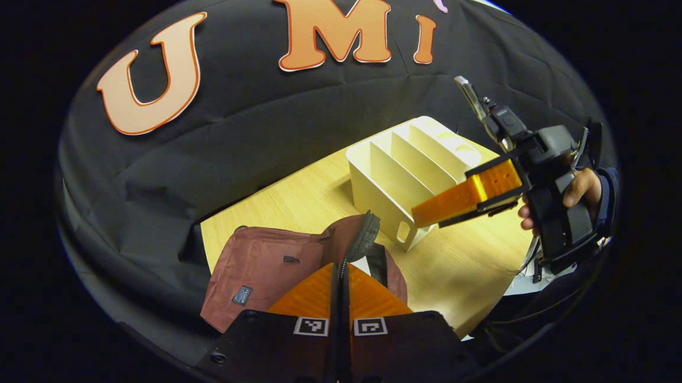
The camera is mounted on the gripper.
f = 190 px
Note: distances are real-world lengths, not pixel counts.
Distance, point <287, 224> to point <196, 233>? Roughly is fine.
34 centimetres or so.
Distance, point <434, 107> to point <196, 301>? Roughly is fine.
142 centimetres or so.
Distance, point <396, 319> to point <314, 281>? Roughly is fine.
6 centimetres or so.
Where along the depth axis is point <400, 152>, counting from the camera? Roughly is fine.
I'd say 50 centimetres.
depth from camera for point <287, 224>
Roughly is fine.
About 51 centimetres from the camera.
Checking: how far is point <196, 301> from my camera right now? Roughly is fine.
Point <196, 301> sits about 33 centimetres away.
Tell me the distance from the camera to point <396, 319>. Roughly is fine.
About 6 centimetres from the camera.
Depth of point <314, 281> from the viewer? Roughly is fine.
Estimated at 11 centimetres.
